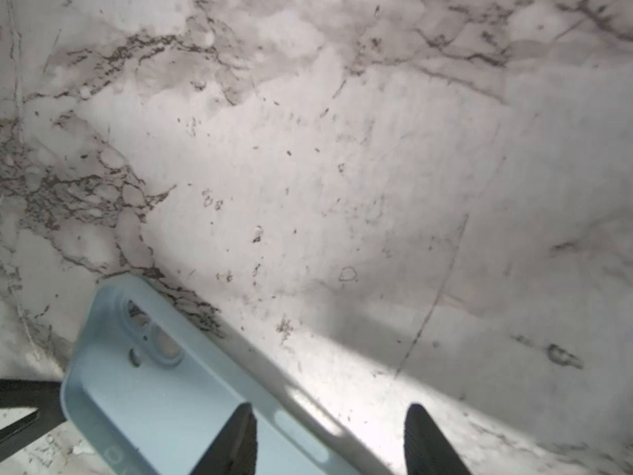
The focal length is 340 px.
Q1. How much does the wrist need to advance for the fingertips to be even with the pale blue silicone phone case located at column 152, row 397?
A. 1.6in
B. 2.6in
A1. A

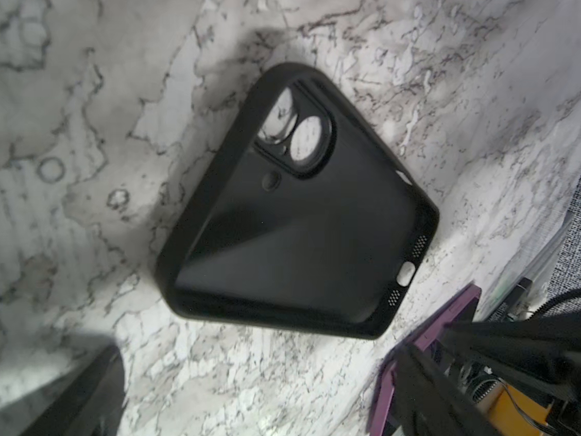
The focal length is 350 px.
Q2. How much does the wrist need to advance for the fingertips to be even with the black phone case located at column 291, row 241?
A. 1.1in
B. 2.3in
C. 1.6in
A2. C

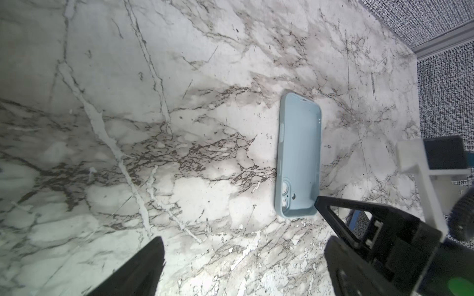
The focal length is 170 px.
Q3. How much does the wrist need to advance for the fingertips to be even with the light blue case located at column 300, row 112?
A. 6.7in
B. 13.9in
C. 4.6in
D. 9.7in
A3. A

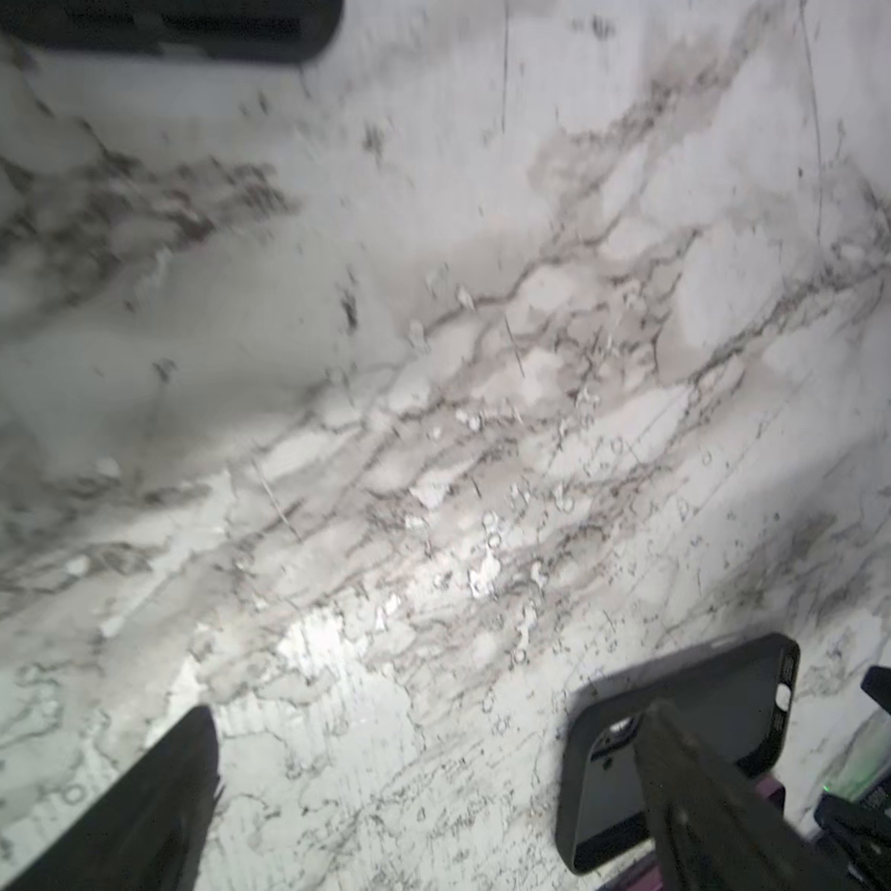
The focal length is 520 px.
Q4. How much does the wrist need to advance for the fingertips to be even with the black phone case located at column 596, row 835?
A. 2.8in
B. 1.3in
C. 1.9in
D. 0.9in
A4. A

